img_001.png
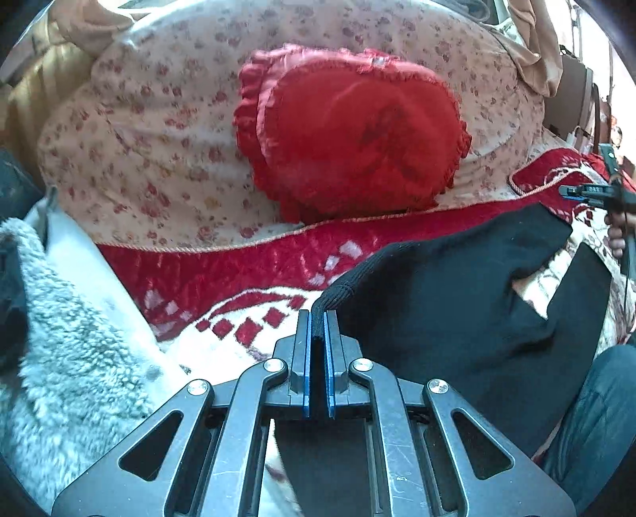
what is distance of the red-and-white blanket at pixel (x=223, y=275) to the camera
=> About 30.5 cm
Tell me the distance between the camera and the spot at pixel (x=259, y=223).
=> About 43.2 cm
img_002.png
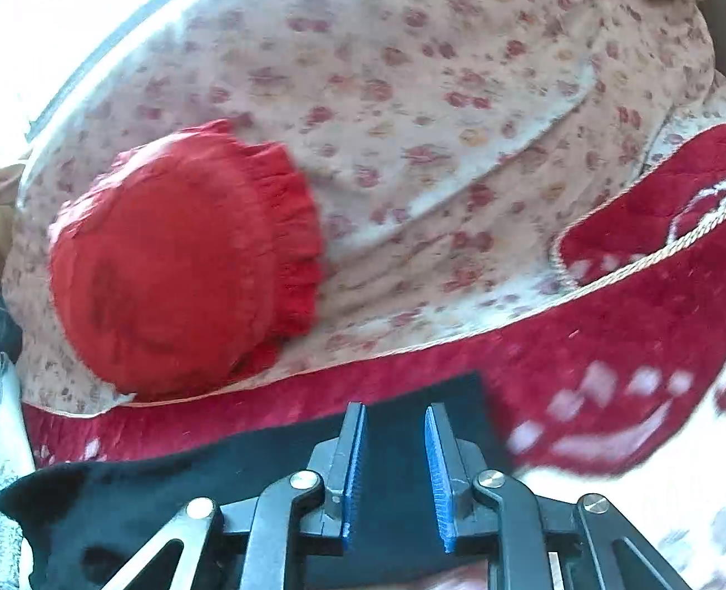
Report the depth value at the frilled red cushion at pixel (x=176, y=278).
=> About 30.3 cm
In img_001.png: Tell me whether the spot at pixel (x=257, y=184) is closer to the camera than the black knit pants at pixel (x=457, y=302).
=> No
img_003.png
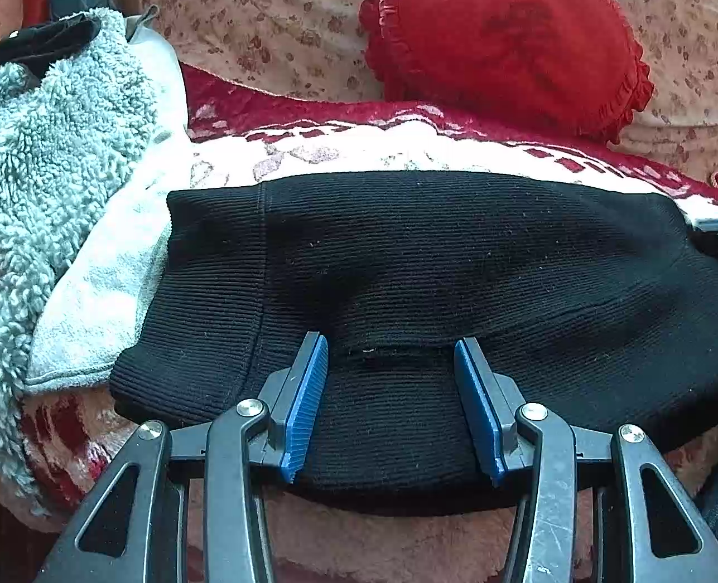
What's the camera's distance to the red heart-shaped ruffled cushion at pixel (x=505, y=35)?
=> About 30.3 cm
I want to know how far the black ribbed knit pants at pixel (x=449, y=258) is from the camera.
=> About 12.9 cm
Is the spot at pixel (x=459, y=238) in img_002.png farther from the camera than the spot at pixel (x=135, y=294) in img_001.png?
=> Yes
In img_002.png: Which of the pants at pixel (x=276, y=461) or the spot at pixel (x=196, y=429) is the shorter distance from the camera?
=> The pants at pixel (x=276, y=461)
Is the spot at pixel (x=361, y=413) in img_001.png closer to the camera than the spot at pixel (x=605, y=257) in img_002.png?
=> Yes
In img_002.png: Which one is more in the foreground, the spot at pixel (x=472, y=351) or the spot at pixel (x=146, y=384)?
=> The spot at pixel (x=472, y=351)
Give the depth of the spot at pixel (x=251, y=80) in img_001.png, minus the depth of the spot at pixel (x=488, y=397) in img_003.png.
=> 20.9 cm
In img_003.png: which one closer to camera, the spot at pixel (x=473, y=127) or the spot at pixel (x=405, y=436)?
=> The spot at pixel (x=405, y=436)
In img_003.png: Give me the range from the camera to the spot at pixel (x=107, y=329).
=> About 13.1 cm
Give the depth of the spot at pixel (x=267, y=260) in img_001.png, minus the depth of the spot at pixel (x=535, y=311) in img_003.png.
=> 19.2 cm
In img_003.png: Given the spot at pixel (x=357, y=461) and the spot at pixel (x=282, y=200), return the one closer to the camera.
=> The spot at pixel (x=357, y=461)
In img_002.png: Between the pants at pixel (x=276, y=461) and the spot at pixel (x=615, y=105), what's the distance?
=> About 49.6 cm
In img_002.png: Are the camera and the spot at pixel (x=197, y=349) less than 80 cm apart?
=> Yes
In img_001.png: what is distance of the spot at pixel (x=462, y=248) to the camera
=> About 26.8 cm
